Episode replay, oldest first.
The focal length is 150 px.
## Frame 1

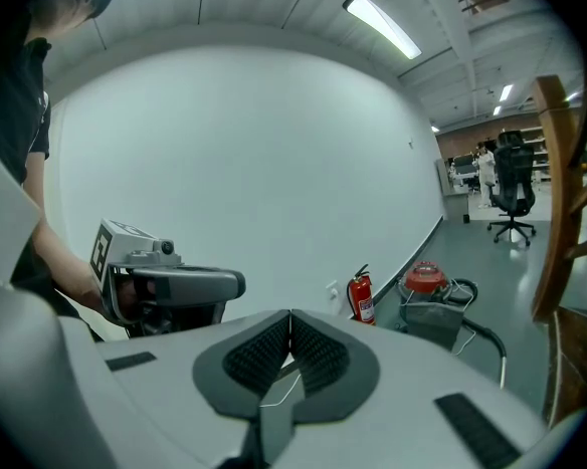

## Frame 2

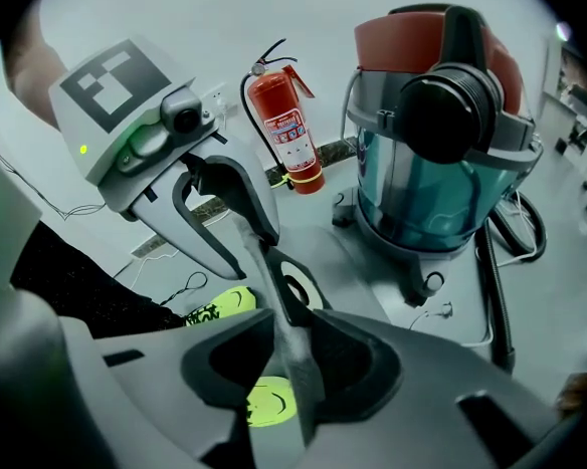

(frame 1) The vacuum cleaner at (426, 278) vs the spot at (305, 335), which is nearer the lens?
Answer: spot at (305, 335)
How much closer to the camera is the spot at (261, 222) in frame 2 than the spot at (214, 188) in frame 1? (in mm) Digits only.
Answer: 497
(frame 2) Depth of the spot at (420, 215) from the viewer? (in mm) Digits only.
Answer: 194
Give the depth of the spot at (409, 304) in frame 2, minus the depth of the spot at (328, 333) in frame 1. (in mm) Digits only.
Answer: 210
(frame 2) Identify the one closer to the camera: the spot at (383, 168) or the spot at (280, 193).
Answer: spot at (383, 168)
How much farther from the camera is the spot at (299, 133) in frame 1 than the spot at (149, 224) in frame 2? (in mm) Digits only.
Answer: 721
